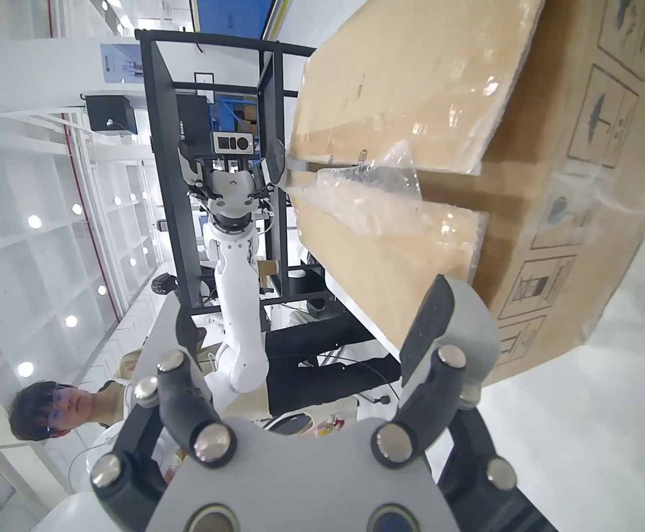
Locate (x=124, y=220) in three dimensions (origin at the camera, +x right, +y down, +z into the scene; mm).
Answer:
(-3986, -1068, 5095)

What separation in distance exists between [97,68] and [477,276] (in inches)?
181.46

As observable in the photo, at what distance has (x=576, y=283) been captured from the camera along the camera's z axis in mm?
135

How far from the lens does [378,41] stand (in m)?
0.15

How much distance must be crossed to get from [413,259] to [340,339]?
1.09 meters

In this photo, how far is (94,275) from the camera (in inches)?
180.53

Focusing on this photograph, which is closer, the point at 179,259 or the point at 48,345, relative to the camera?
the point at 179,259

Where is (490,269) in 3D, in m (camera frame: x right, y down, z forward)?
(0.084, 0.000, 0.112)

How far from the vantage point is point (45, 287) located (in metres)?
3.55

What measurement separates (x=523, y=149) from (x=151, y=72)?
33.47 inches

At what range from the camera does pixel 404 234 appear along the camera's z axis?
0.14 m

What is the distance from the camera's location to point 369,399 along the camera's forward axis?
4.933ft

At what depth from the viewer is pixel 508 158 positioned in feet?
0.32

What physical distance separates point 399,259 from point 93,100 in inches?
179.72

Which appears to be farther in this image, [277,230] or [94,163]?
[94,163]

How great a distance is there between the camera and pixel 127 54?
110.22 inches

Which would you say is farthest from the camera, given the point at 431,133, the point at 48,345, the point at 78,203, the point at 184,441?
the point at 78,203
